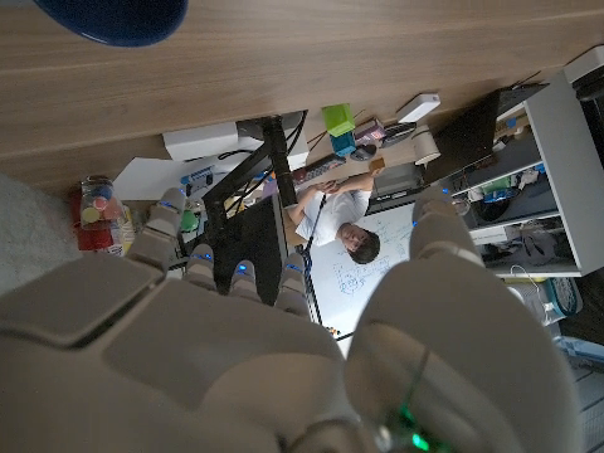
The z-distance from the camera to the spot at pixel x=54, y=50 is 30.3 cm.
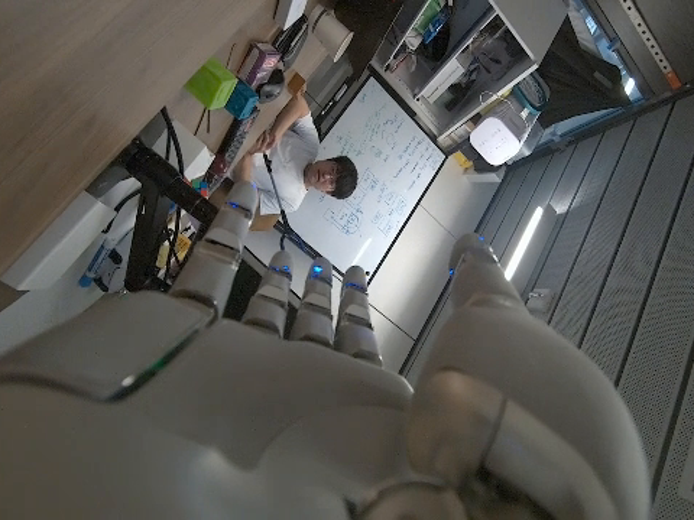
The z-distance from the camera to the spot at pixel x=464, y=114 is 228.0 cm.
